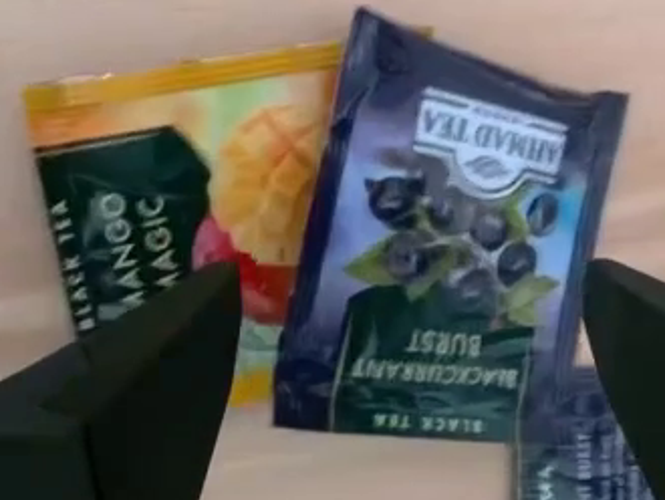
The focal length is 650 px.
If the dark blue packet at <442, 246> drifted to the right in the image, would it gain clearance from the yellow-orange packet at <142, 234>?

yes

Facing the camera, which way do I nudge the yellow-orange packet at <142, 234> so it gets nearer the dark blue packet at <442, 246>, my right or left?

left

